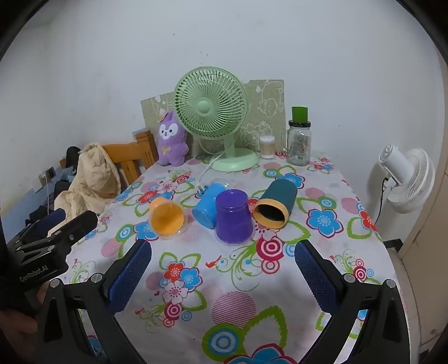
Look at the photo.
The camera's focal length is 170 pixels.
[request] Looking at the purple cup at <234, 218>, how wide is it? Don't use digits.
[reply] fifty-nine millimetres
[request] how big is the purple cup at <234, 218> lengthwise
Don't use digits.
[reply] ninety-four millimetres
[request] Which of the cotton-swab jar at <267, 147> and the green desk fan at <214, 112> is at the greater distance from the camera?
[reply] the cotton-swab jar
